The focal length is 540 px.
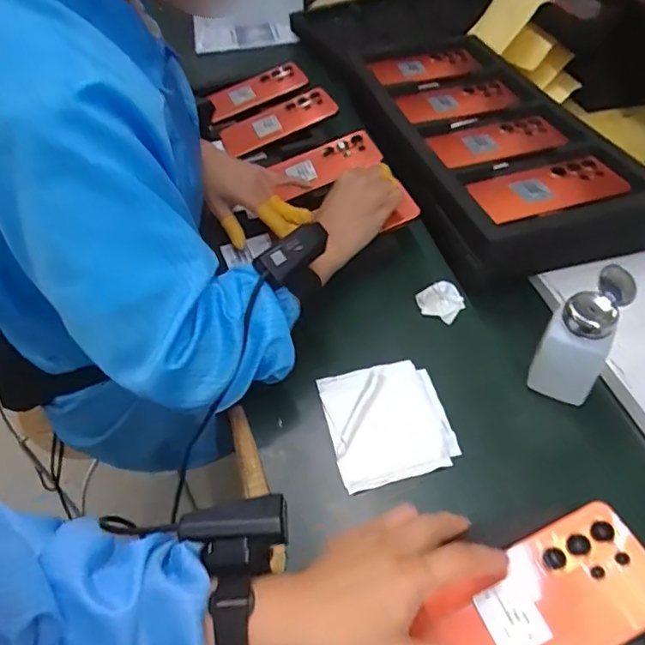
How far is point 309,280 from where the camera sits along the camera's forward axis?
0.525 meters

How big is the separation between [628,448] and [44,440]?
717 mm

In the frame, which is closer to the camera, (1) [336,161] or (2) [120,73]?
(2) [120,73]

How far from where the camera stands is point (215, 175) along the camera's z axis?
54.8 cm

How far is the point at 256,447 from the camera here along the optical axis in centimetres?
48.5

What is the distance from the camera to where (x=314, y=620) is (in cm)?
31.4

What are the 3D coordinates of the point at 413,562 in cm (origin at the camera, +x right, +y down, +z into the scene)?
(5.6, 14.7, 33.1)

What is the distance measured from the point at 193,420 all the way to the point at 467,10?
0.803 metres

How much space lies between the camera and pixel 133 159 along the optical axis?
0.365 metres

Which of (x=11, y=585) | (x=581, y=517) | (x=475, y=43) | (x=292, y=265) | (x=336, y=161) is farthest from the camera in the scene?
(x=475, y=43)

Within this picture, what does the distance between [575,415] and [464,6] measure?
74.5cm

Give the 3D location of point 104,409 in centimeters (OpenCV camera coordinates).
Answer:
(-26.1, 10.4, 64.4)

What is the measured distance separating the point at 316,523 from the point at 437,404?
15.3 cm

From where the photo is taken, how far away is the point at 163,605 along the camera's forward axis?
30.7 cm

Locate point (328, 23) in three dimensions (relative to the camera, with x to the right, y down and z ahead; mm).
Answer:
(8, -446, 802)

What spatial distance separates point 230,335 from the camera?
1.434 ft

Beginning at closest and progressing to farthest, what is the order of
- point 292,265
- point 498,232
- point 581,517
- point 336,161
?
point 581,517 → point 292,265 → point 498,232 → point 336,161

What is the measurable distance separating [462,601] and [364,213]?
1.148ft

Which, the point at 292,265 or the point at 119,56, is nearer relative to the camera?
the point at 119,56

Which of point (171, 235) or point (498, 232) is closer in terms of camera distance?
point (171, 235)

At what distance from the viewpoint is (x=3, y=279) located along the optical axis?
0.441 metres

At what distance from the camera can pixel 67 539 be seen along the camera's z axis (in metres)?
0.328

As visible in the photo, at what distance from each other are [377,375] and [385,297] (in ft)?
0.296
